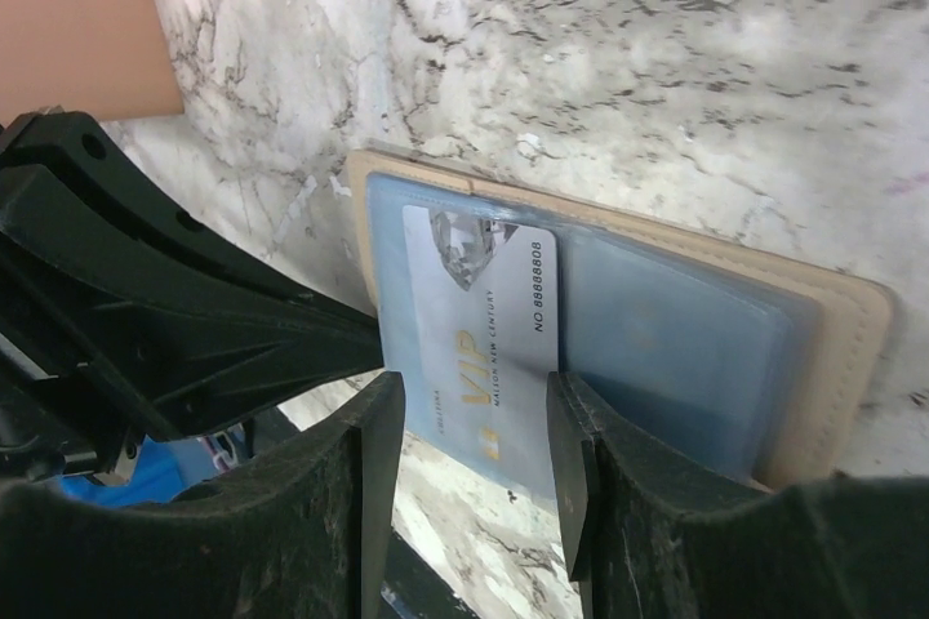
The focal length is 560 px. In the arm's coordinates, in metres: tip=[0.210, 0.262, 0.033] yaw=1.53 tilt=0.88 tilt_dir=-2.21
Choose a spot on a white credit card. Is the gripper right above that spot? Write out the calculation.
White credit card: at (481, 261)
Spot straight below the gripper: (515, 362)
Offset right in the picture ≈ -0.011 m
Offset up in the picture ≈ 0.029 m
Picture right, in the arm's axes = (cos(yaw), sin(yaw)) = (cos(1.53), sin(1.53)) = (0.041, 0.999)
Picture up, in the arm's axes = (-sin(yaw), cos(yaw)) = (-0.999, 0.041)
Move = offset right × picture right + offset up × picture up = -0.011 × (0.041, 0.999) + 0.029 × (-0.999, 0.041) = (-0.029, -0.010) m
Goal = tip + move = (0.210, 0.262) + (-0.029, -0.010) = (0.181, 0.252) m
Distance to move = √((-0.029)² + (-0.010)²) = 0.031 m
Lined up (within 0.02 m)? 0.031 ≥ 0.02, so no
